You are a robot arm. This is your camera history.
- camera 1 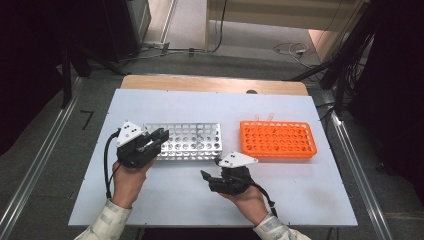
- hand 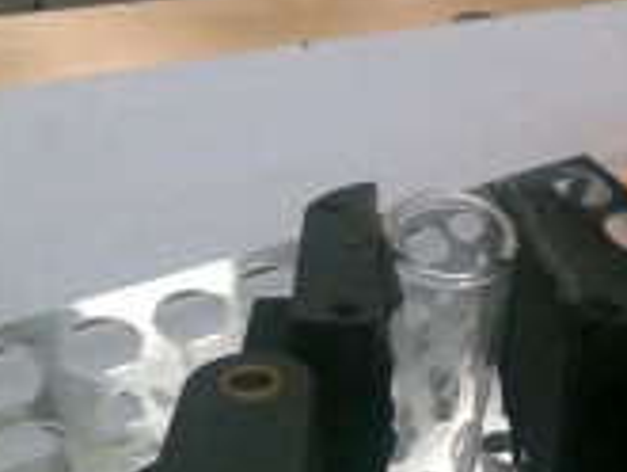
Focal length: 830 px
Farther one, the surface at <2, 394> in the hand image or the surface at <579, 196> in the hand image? Looks like the surface at <579, 196> in the hand image.
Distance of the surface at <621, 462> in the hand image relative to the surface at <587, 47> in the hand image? My estimate is 461 mm.
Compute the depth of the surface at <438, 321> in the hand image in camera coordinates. It's roughly 103 mm from the lens.
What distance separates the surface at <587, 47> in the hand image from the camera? The surface at <587, 47> in the hand image sits about 500 mm away.
